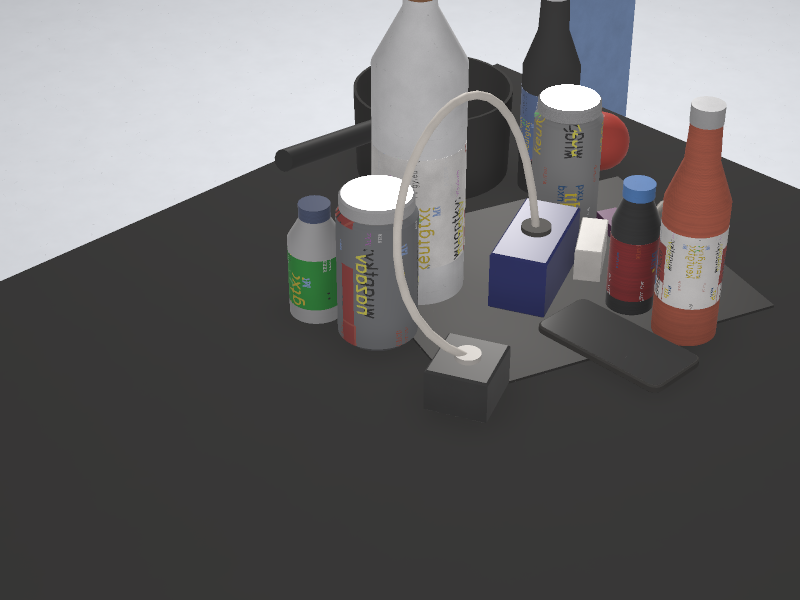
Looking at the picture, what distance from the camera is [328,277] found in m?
1.515

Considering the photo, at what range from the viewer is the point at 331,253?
1.504 m

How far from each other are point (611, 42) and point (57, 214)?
120.9 cm

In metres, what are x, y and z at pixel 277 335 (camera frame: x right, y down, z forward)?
(-0.114, 0.033, 1.524)

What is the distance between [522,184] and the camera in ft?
5.723

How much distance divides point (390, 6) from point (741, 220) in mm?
2662

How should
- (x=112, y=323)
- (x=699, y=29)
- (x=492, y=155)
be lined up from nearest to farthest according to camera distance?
(x=112, y=323)
(x=492, y=155)
(x=699, y=29)

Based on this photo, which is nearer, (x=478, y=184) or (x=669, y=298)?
(x=669, y=298)

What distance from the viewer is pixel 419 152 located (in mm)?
1370

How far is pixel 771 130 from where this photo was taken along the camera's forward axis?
3.666 m

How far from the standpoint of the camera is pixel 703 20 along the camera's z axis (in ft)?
13.693

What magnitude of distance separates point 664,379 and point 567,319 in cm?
12.2

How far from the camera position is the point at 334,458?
54.00 inches

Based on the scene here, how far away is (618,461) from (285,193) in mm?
545

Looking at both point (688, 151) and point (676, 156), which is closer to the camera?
point (688, 151)

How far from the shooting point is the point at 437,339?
1395 mm

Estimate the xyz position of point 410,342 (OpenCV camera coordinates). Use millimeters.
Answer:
(10, 39, 1514)
